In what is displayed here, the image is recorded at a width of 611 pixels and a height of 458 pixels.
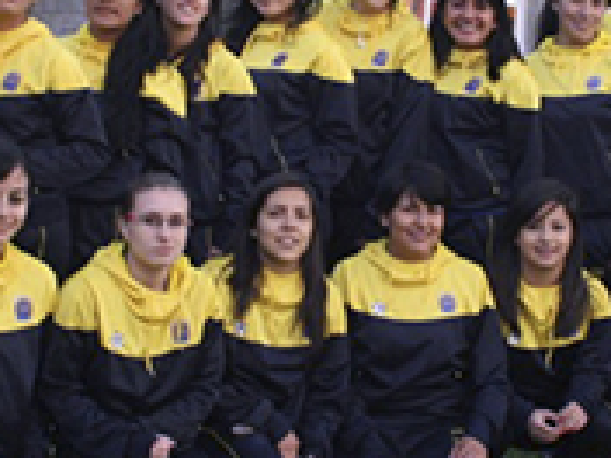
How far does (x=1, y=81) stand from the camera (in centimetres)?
567

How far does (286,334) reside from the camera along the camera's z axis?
5868mm

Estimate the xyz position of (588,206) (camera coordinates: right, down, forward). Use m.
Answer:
(0.97, -0.08, 6.69)

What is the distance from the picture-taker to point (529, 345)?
6405 mm

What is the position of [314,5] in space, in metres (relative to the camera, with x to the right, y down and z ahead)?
(0.03, -0.75, 6.55)

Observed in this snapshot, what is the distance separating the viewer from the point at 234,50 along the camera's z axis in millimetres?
6566

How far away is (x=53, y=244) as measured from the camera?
224 inches

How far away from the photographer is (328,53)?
6371 mm

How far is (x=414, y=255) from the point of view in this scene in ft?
20.1

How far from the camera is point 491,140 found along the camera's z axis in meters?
6.62

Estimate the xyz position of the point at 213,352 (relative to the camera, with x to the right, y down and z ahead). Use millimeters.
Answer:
(-261, 351, 5581)

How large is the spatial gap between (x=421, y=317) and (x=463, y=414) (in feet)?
1.16

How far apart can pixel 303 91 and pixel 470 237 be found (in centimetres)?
79

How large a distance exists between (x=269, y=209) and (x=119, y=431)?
826mm

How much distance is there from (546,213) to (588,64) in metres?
0.67

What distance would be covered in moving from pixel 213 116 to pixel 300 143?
16.3 inches

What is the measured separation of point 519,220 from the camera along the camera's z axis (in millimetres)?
6322

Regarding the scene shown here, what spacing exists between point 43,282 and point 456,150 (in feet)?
5.84
